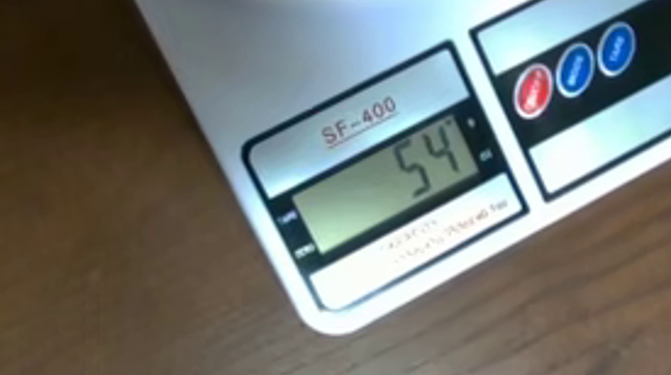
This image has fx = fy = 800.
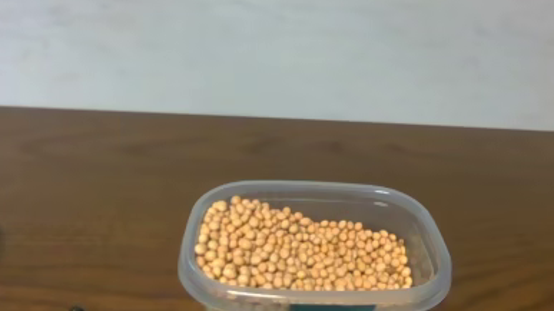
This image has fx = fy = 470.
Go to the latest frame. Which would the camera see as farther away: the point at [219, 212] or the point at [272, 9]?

the point at [272, 9]

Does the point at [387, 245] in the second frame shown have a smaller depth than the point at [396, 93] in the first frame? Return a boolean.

false

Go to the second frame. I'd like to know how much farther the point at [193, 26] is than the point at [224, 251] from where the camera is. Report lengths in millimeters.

307 mm

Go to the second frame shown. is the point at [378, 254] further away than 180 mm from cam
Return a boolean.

true

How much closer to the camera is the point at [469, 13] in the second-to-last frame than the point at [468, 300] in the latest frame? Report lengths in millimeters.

105 mm

